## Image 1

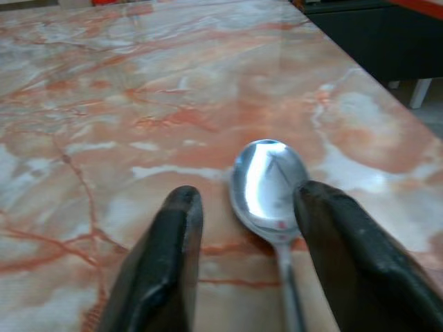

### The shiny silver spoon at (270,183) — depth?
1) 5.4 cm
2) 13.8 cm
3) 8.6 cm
2) 13.8 cm

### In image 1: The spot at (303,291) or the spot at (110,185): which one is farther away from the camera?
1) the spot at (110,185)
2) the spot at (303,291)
1) the spot at (110,185)

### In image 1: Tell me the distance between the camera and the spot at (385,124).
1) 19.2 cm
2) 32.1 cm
1) 19.2 cm

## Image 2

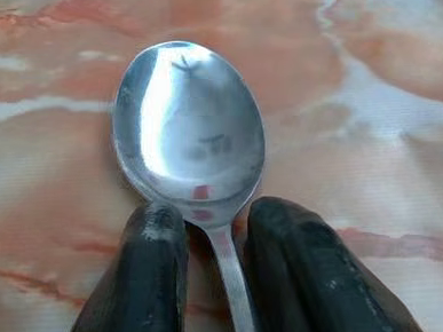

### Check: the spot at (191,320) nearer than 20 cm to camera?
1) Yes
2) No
1) Yes

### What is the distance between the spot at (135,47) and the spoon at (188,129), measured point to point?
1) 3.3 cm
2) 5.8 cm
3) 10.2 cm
2) 5.8 cm

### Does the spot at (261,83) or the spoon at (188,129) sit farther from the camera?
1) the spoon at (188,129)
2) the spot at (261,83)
2) the spot at (261,83)

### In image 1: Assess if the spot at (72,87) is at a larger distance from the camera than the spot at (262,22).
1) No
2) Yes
1) No

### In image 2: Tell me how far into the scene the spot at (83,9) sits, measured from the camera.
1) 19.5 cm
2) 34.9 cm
1) 19.5 cm

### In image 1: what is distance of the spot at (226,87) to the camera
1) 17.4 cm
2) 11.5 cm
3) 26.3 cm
3) 26.3 cm

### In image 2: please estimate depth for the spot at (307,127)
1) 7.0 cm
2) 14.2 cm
2) 14.2 cm

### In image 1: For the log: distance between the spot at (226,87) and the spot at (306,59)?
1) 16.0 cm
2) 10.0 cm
2) 10.0 cm

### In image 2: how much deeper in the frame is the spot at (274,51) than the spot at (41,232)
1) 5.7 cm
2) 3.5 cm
1) 5.7 cm

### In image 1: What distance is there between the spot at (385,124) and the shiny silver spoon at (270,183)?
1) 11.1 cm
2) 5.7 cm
1) 11.1 cm

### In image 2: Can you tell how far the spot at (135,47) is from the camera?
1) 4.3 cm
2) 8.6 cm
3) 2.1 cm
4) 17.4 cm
4) 17.4 cm

